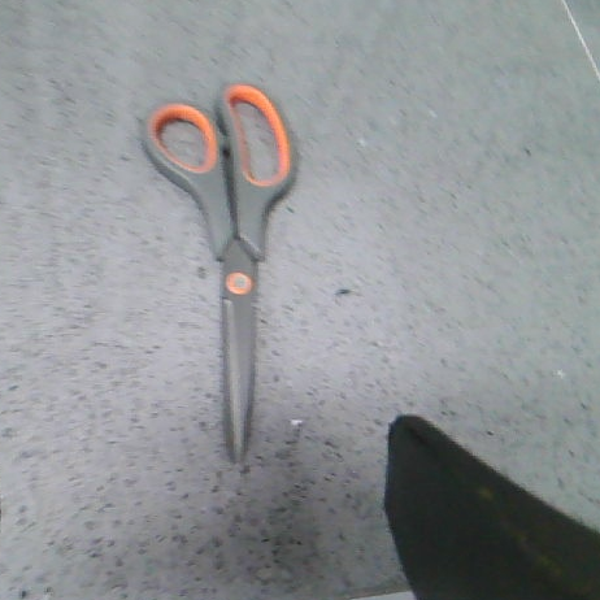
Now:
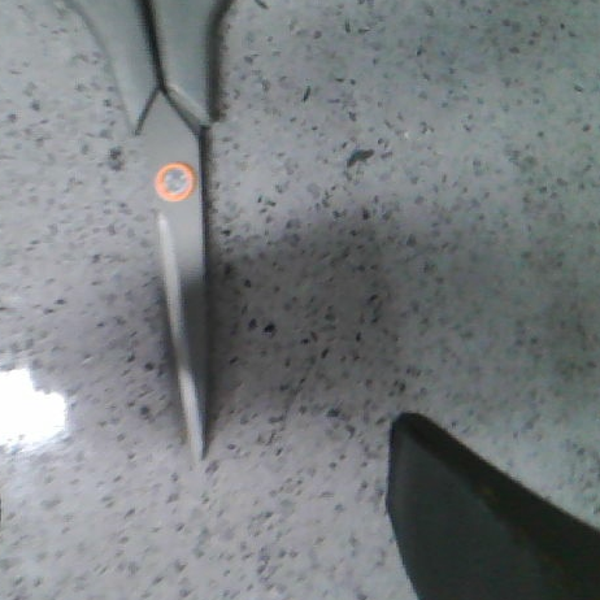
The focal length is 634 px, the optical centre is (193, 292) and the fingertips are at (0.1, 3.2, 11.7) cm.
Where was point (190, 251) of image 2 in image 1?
[244, 323]
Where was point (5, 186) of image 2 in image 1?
[133, 276]
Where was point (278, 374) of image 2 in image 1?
[292, 412]
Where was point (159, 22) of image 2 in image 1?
[238, 204]
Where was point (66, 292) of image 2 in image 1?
[161, 342]
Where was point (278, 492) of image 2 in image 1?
[289, 494]
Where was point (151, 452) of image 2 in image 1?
[204, 454]
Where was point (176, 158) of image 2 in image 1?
[241, 270]
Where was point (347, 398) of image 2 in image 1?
[336, 433]
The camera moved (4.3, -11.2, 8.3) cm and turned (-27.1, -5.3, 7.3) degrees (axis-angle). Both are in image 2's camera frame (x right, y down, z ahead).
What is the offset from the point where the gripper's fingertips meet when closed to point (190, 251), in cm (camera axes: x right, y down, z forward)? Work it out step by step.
Match in image 1: (244, 323)
Lens distortion: small
Without the rotation = (244, 323) rotated by (27.1, 5.3, -7.3) degrees = (296, -7)
Parallax in y = -7 - 251 = -258 px
Pixels from centre = -7 - 292 = -299 px
Depth = (focal length * move down - pixels from centre * move ahead) / parallax = (634 * (-11.2) - (-299) * 8.3) / (-258) = (-7100.8 - (-2481.7)) / (-258) = -4619.1 / (-258) = 17.9 cm
Right of the camera = (x - centre x) * depth / focal length = (190 - 193) * 17.9 / 634 = -0.1 cm
Down from the camera = (y - centre y) * depth / focal length = (251 - 292) * 17.9 / 634 = -1.2 cm
Offset = (right, down, depth) - fingertips = (-0.1, -1.2, 17.9) - (0.1, 3.2, 11.7) = (-0.2, -4.4, 6.2) cm
Between the fingers? no
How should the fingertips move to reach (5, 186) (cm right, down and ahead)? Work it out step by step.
Match in image 1: (133, 276)
Lens distortion: small
Without the rotation = (133, 276) rotated by (27.1, 5.3, -7.3) degrees = (166, -46)
Parallax in y = -46 - 186 = -232 px
Pixels from centre = -46 - 292 = -338 px
Depth = (focal length * move down - pixels from centre * move ahead) / parallax = (634 * (-11.2) - (-338) * 8.3) / (-232) = (-7100.8 - (-2805.4)) / (-232) = -4295.4 / (-232) = 18.5 cm
Right of the camera = (x - centre x) * depth / focal length = (5 - 193) * 18.5 / 634 = -5.5 cm
Down from the camera = (y - centre y) * depth / focal length = (186 - 292) * 18.5 / 634 = -3.1 cm
Offset = (right, down, depth) - fingertips = (-5.5, -3.1, 18.5) - (0.1, 3.2, 11.7) = (-5.6, -6.3, 6.8) cm
Between the fingers? no
